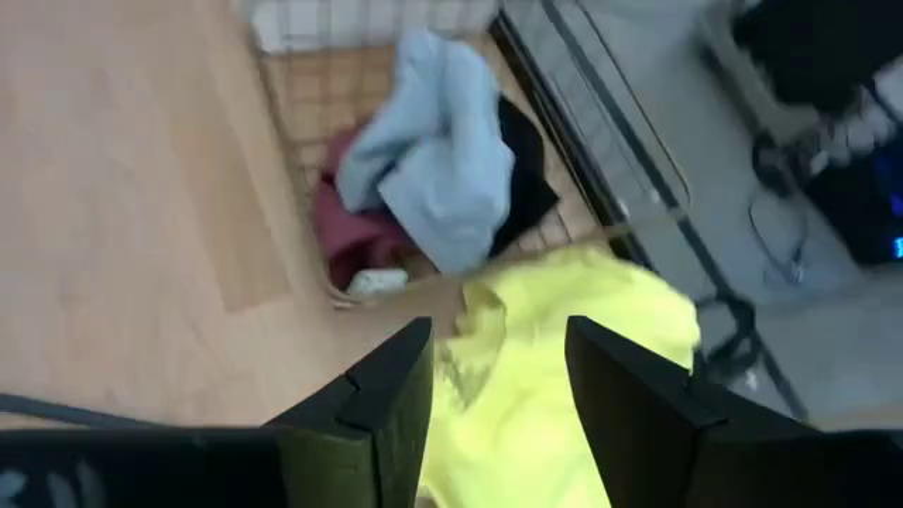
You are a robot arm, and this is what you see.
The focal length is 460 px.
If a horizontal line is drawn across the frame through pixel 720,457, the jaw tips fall above it.
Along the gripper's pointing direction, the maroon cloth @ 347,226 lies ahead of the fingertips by 8in.
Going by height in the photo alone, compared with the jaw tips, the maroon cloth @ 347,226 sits higher.
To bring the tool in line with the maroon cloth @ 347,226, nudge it left.
